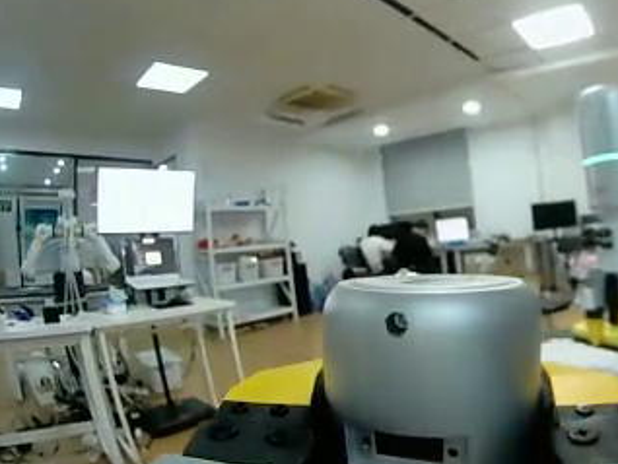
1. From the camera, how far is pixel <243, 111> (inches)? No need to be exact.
approximately 191 in
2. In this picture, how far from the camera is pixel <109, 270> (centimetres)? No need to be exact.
approximately 279 cm
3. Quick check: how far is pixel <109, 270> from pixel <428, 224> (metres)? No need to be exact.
approximately 4.14 m
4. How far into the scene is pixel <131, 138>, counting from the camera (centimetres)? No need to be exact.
approximately 534 cm
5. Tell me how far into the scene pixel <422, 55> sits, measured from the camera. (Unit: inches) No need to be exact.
approximately 135 in
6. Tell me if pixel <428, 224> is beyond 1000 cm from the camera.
no
